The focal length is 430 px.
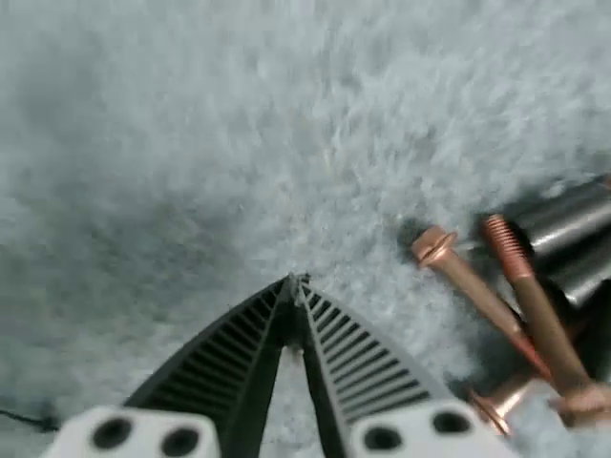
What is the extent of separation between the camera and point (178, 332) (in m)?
0.183

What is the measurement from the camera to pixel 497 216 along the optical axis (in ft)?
0.576

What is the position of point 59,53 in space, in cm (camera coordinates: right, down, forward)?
(-12.4, -8.8, 21.8)

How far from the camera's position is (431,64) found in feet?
0.640

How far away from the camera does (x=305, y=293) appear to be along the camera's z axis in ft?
0.422

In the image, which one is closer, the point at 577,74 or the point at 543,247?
the point at 543,247

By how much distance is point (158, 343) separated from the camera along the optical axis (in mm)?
183

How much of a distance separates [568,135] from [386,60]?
85mm

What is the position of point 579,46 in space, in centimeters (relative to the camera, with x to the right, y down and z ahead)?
(12.2, -8.1, 19.0)

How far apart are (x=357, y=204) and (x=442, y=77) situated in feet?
0.228

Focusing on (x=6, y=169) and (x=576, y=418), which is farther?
(x=6, y=169)

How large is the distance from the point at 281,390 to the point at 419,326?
6.2cm

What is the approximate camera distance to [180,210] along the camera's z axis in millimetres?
193

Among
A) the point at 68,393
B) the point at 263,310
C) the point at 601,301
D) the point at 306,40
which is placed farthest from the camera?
the point at 306,40

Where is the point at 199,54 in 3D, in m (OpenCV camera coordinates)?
(-0.051, -0.084, 0.209)

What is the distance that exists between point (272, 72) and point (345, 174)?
2.39 inches

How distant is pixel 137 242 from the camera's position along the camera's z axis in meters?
0.192

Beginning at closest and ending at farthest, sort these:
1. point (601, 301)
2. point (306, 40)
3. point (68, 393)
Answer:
1. point (601, 301)
2. point (68, 393)
3. point (306, 40)

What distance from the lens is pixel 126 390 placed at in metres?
0.182

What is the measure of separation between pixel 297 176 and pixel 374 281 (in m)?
0.057

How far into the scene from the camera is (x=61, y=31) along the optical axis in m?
0.221

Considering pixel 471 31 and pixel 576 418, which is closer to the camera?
pixel 576 418

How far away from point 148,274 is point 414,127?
0.134 metres
